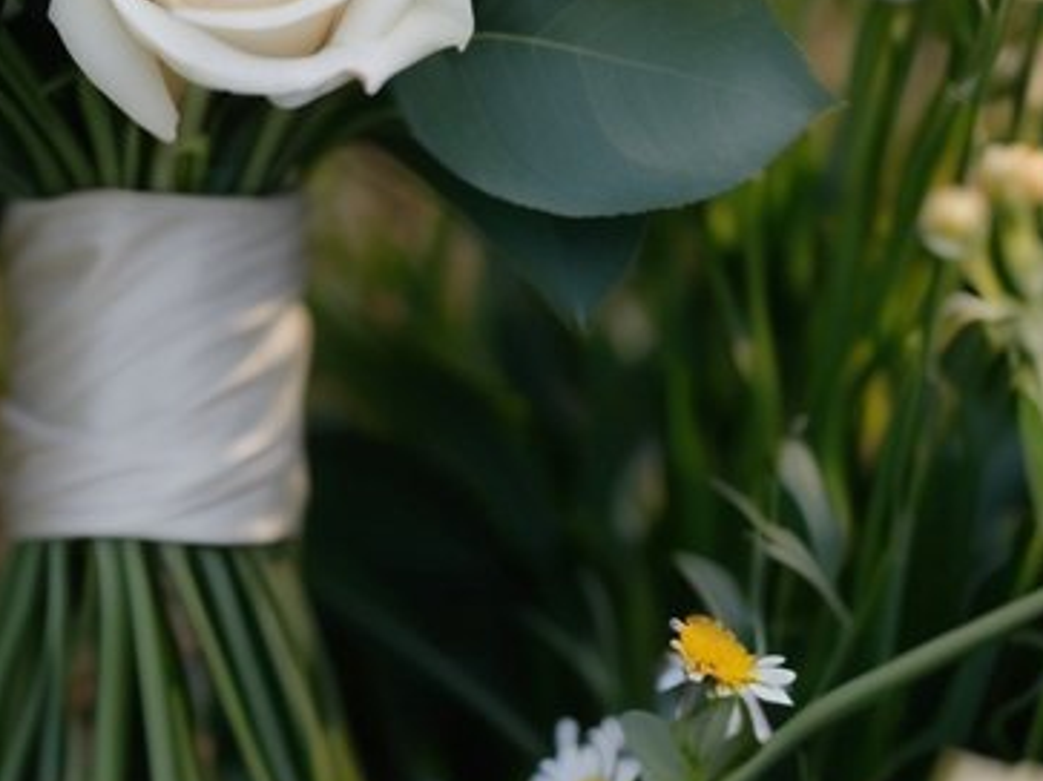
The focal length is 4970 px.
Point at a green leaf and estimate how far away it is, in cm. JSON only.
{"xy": [610, 87], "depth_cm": 88.4}
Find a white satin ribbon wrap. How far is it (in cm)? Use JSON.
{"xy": [156, 368], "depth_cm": 92.6}
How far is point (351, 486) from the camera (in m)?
1.044
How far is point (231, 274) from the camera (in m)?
0.931
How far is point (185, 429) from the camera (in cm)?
93.1
